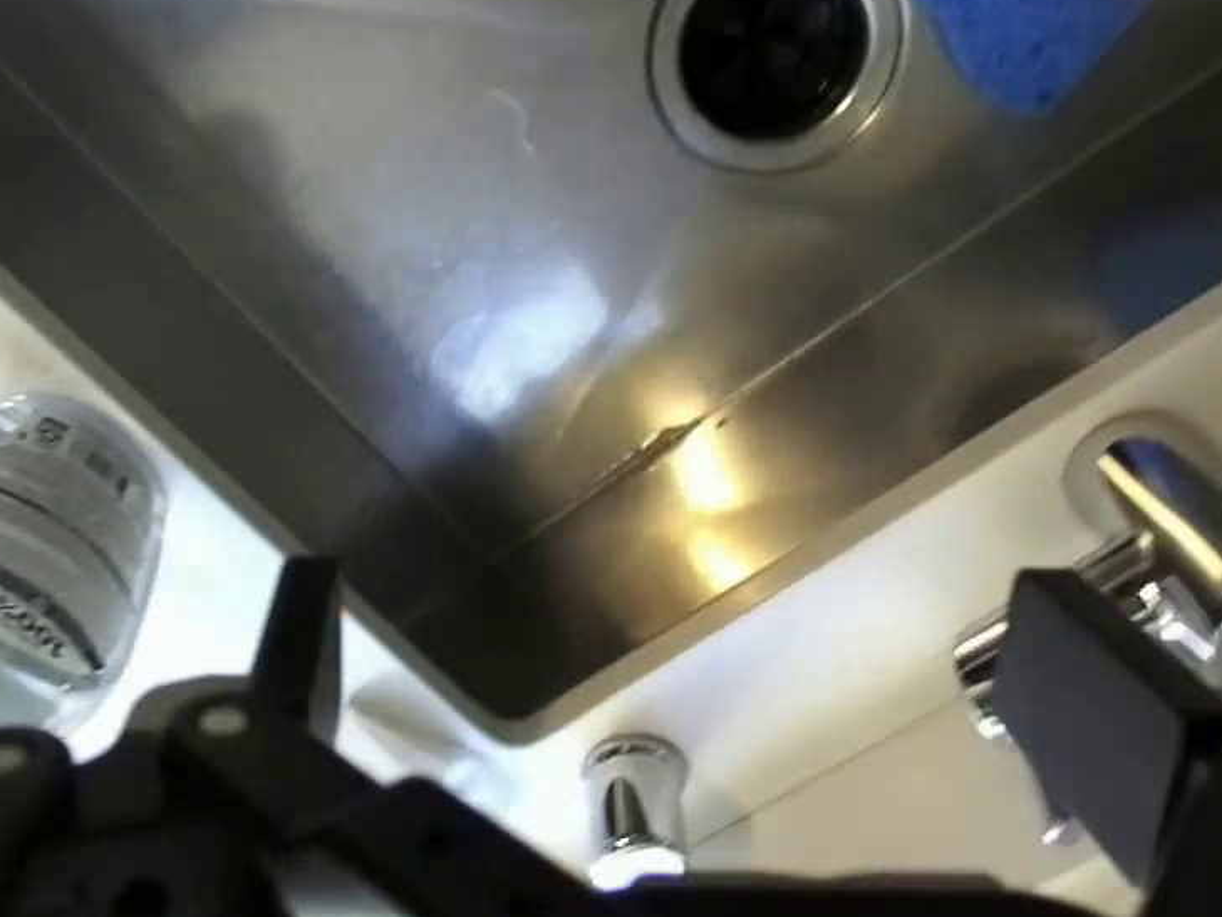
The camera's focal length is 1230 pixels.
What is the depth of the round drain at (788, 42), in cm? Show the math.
Real size ≈ 11.4 cm
Edges: (652, 42), (900, 42)
Size in pixels = 900 - 652 = 248 px
Distance from the camera = focal length * real size / size in pixels = 1230 * 11.4 / 248 = 56.5 cm
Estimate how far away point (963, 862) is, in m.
0.481
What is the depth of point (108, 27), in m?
0.561
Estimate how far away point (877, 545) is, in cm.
50.1
